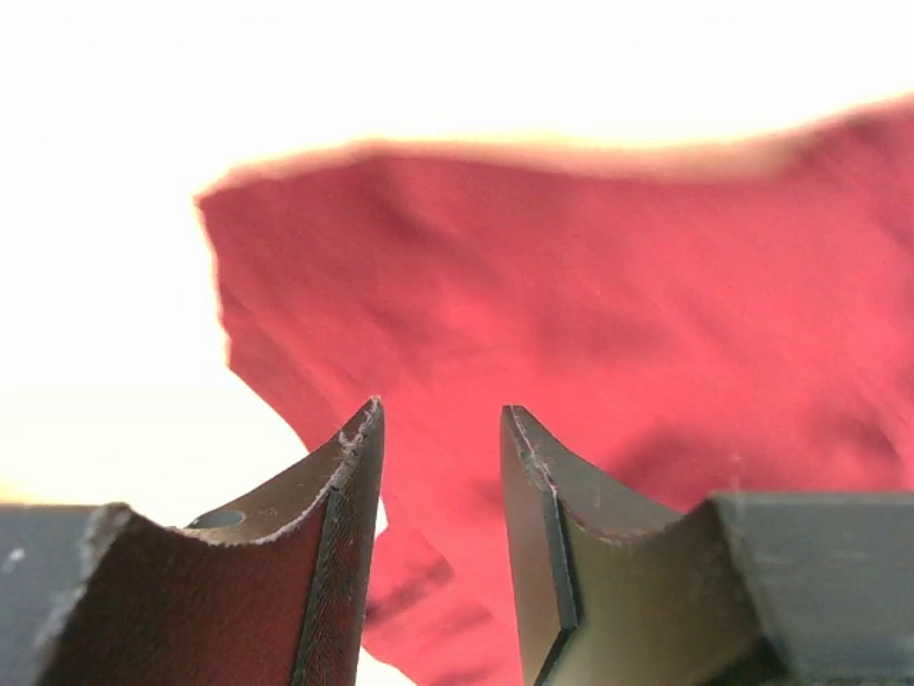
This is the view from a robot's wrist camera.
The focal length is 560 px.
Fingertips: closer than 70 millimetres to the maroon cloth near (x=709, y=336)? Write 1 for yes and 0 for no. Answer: 0
